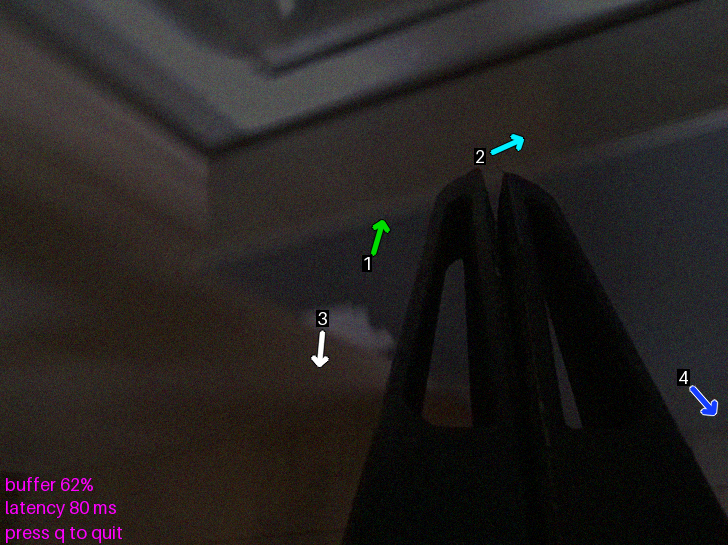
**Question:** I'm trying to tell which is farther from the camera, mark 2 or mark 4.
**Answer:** mark 4

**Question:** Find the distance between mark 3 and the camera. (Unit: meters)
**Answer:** approx. 0.912 meters

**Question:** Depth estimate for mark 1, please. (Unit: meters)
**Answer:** approx. 0.351 meters

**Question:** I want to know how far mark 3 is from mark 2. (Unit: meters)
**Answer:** approx. 0.627 meters

